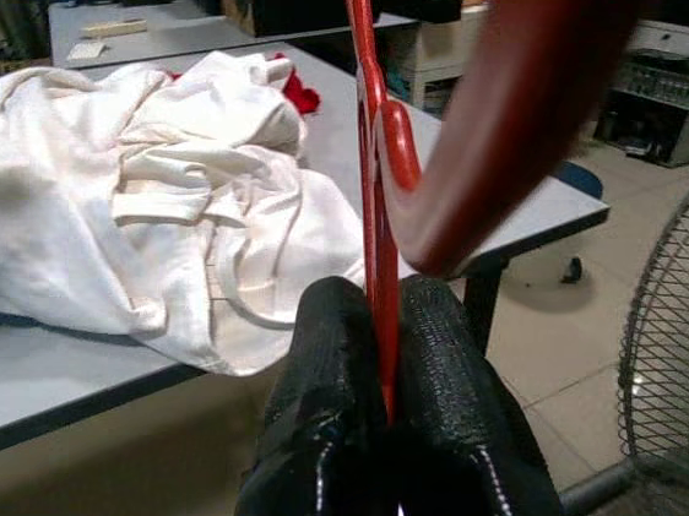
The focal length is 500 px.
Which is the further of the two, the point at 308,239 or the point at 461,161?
the point at 308,239

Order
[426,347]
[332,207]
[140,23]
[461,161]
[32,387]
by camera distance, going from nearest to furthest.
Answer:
1. [461,161]
2. [426,347]
3. [32,387]
4. [332,207]
5. [140,23]

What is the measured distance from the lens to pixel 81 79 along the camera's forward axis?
49.5cm

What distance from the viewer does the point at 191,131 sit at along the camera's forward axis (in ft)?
1.079

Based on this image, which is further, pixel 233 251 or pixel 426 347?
pixel 233 251

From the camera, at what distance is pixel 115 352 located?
0.272 meters

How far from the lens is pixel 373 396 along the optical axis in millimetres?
63

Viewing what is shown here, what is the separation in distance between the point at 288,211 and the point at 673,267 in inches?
9.72

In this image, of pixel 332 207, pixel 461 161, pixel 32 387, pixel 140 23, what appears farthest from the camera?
pixel 140 23

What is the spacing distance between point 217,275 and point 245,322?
0.030 m

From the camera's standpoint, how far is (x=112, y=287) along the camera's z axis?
0.874ft

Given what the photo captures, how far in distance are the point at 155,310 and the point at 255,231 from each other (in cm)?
7.1

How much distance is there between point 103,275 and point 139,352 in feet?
0.153

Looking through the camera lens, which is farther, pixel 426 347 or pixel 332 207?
pixel 332 207

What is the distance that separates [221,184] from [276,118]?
89 millimetres

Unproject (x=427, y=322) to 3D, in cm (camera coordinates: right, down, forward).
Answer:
(1.2, 0.9, 7.1)

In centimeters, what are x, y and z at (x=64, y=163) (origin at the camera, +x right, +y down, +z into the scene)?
(-17.6, -5.9, 30.9)

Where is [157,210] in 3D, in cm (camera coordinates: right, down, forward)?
(-10.3, -2.6, 27.2)

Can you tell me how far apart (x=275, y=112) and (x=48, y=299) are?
0.627ft

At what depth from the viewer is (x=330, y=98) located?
0.618 m

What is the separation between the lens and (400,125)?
2.83 inches

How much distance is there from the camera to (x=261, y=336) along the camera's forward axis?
0.273 metres

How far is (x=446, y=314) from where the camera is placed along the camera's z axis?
0.074 meters
